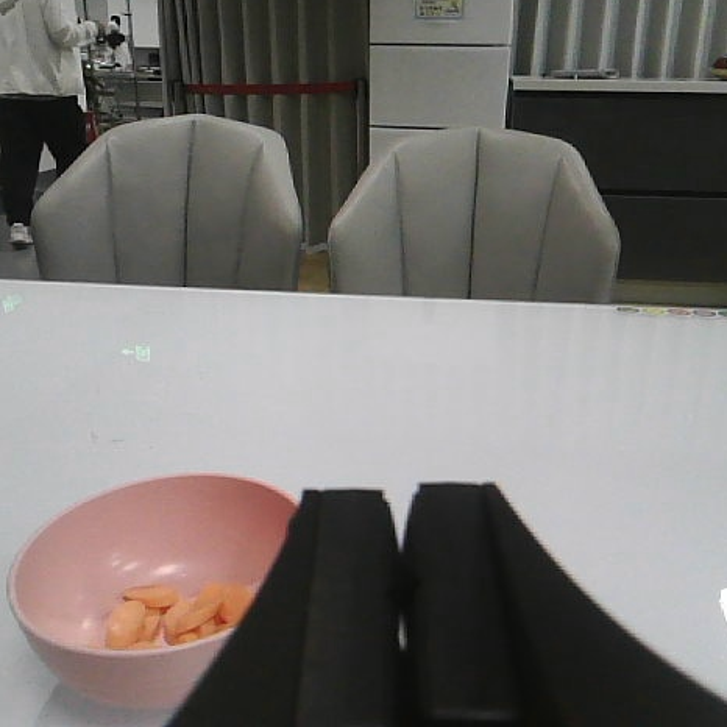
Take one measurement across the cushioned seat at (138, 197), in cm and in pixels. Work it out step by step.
Physical span ≈ 44.4 cm
Edges: (43, 194), (299, 204)
Apparent span = √((299 − 43)² + (204 − 194)²) = 256 px
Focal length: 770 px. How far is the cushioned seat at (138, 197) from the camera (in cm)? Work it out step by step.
Distance = focal length × physical span / apparent span = 770 × 44.4 / 256 = 133.5 cm
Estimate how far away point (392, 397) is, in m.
0.658
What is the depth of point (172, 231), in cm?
142.8
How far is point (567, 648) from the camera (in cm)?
7.4
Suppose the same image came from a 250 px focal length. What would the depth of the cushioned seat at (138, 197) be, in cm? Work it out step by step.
Distance = focal length × physical span / apparent span = 250 × 44.4 / 256 = 43.4 cm
